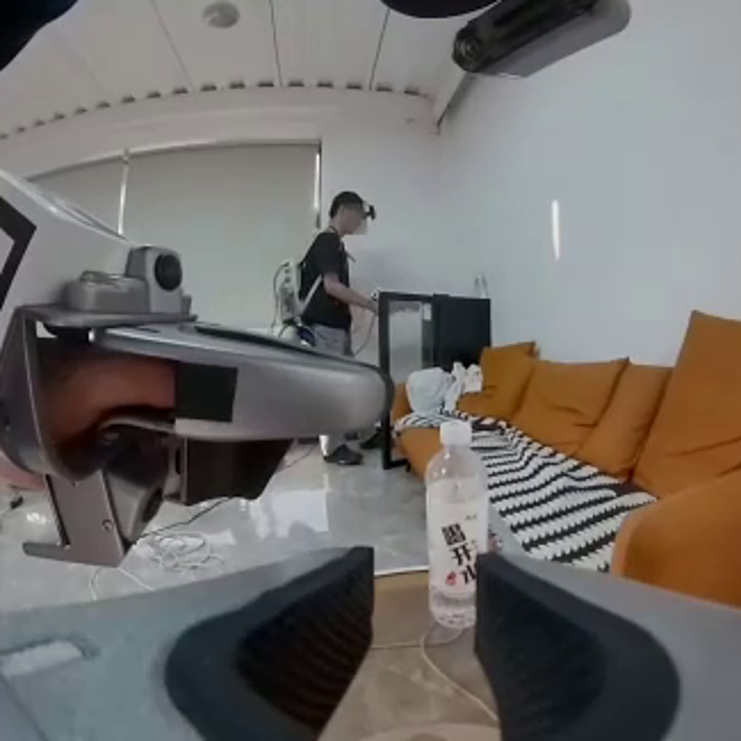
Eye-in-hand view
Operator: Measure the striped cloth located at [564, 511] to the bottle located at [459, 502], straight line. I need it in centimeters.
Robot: About 53.8 centimetres.
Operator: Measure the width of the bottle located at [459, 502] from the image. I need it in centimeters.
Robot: About 6.0 centimetres.
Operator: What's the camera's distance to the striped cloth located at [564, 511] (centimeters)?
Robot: About 72.8 centimetres.
